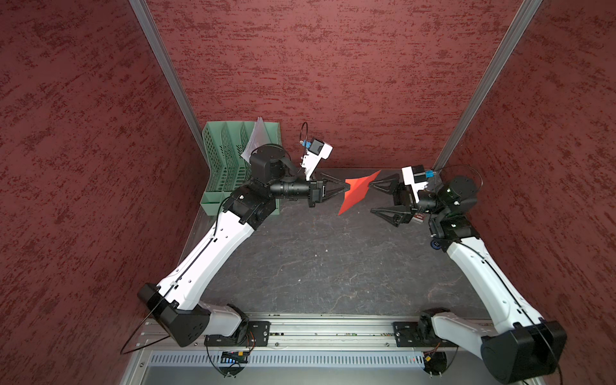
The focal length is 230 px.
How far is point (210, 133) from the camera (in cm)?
107.7
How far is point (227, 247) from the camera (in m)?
0.439
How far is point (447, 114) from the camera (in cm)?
102.2
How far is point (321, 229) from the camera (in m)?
1.006
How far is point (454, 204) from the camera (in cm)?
50.0
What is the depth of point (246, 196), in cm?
47.4
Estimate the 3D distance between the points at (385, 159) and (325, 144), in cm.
80.0
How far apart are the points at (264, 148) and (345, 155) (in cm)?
77.3
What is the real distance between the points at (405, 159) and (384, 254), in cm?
54.8
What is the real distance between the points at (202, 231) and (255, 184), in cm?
67.7
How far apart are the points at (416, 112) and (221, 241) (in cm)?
95.0
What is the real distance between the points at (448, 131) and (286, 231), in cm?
87.8
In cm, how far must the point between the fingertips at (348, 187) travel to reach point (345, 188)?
1.0
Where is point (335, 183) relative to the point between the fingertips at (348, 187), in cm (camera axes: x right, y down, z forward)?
-3.2, -0.9, -1.8
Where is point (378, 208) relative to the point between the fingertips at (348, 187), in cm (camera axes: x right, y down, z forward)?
7.2, 5.2, 0.0
